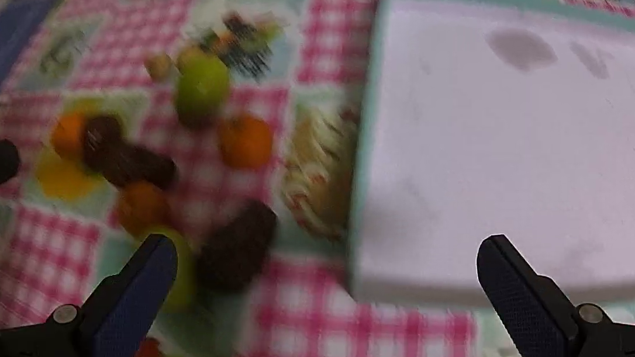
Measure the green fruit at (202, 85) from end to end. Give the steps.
Actual size ≈ 4.9 cm
Opposite edges: (202, 56), (202, 125)
Apparent size = 125 - 56 = 69 px
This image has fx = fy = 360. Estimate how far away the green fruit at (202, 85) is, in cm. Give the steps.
Distance = focal length * actual size / apparent size = 360 * 4.9 / 69 = 25.6 cm
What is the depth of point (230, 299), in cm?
18.6
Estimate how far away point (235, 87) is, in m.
0.27
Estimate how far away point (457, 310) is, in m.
0.17
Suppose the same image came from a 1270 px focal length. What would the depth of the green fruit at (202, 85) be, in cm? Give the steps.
Distance = focal length * actual size / apparent size = 1270 * 4.9 / 69 = 90.2 cm
